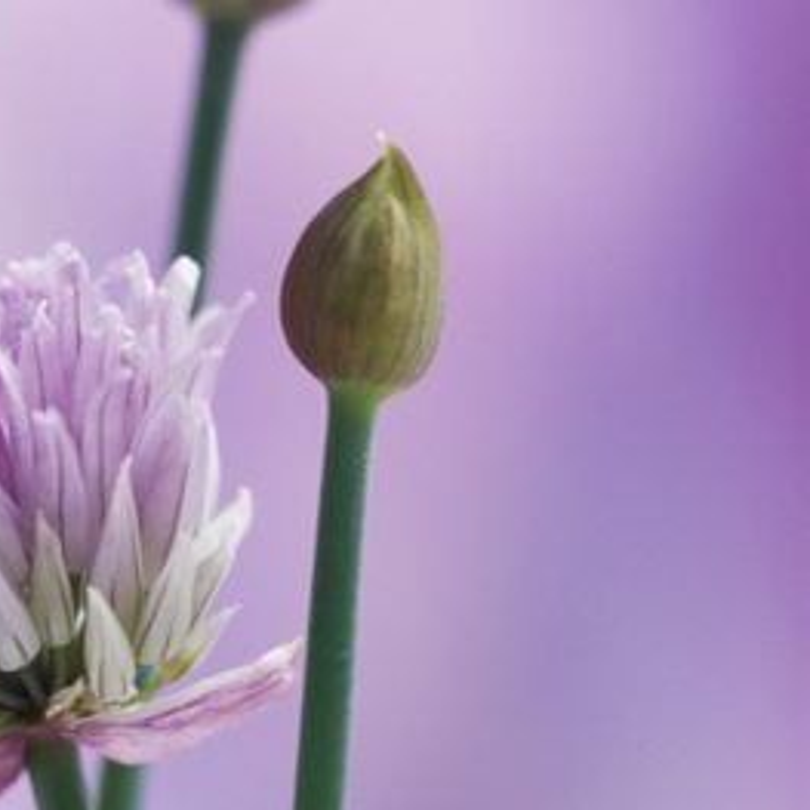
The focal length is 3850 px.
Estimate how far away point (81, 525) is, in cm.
19.4
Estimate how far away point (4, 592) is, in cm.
19.0
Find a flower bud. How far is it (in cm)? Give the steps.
Position in the image: (368, 281)
Opposite edges: (352, 383), (392, 146)
Size in the image = sqrt((392 - 352)^2 + (383 - 146)^2) = 240 px
Physical size: about 1.2 cm
Distance from the camera = focal length * physical size / size in the image = 3850 * 1.2 / 240 = 19.2 cm
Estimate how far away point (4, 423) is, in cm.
19.3
